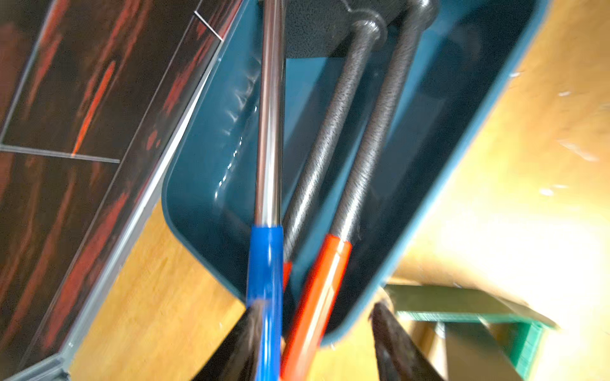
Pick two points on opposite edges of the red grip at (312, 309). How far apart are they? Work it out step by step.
Actual size ~ 2.6 cm
Opposite edges: (298, 304), (330, 315)
Size in the image = sqrt((330 - 298)**2 + (315 - 304)**2) = 34 px
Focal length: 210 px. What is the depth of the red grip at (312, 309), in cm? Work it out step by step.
Distance = focal length * actual size / size in the image = 210 * 2.6 / 34 = 16.1 cm
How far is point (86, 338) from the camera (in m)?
0.391
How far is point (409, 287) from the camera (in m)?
0.224
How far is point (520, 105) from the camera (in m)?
0.209
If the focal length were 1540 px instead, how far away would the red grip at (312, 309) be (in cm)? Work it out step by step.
Distance = focal length * actual size / size in the image = 1540 * 2.6 / 34 = 117.8 cm
